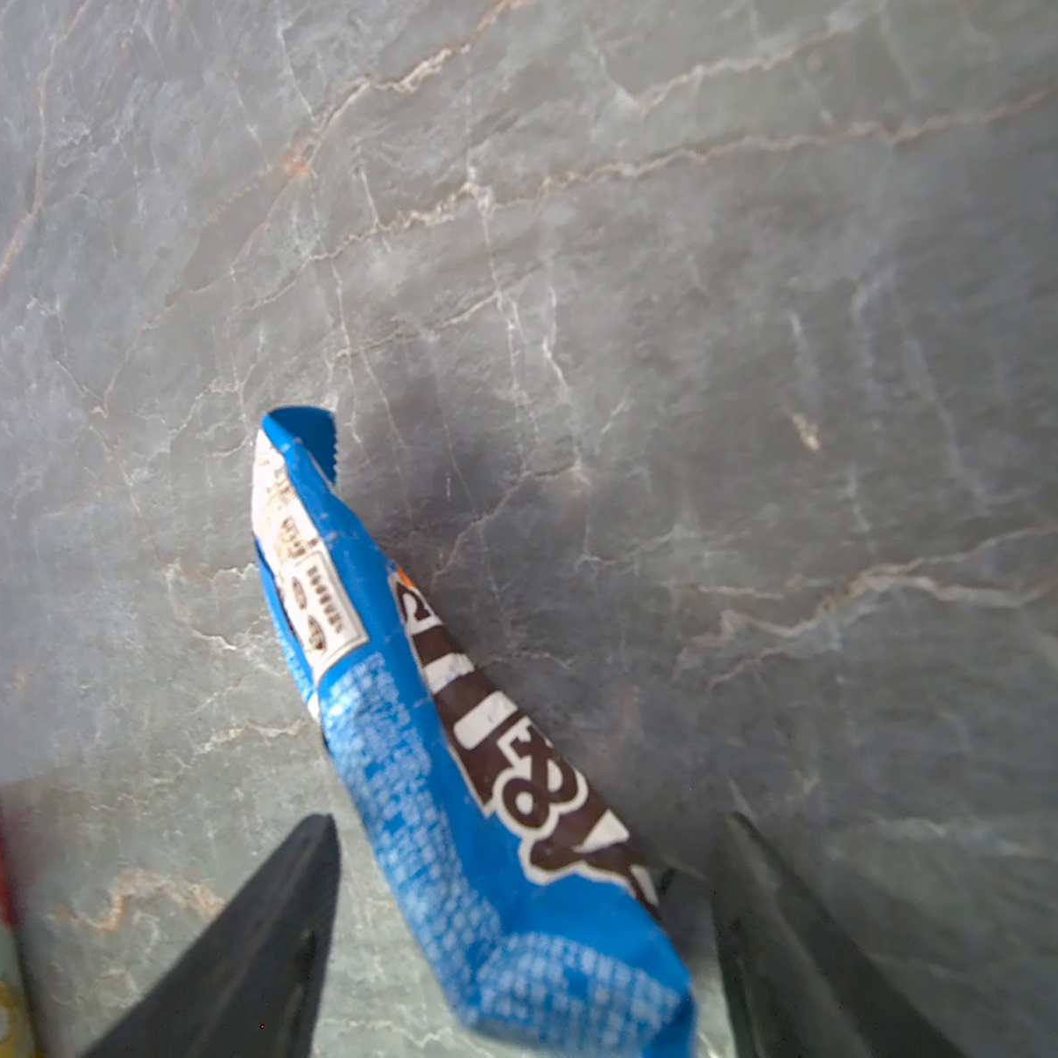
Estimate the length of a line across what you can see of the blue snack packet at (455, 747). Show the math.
Real span ≈ 3.0 cm
Endpoints: (352, 799), (524, 713)
Span in pixels = √((524 - 352)² + (799 - 713)²) = 192 px
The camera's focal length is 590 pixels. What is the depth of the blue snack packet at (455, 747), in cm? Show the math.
Distance = focal length · real span / span in pixels = 590 · 3.0 / 192 = 9.2 cm
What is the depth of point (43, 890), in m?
0.281
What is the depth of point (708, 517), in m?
0.096
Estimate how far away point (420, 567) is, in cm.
13.2
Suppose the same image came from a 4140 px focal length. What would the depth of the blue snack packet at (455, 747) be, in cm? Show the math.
Distance = focal length · real span / span in pixels = 4140 · 3.0 / 192 = 64.7 cm
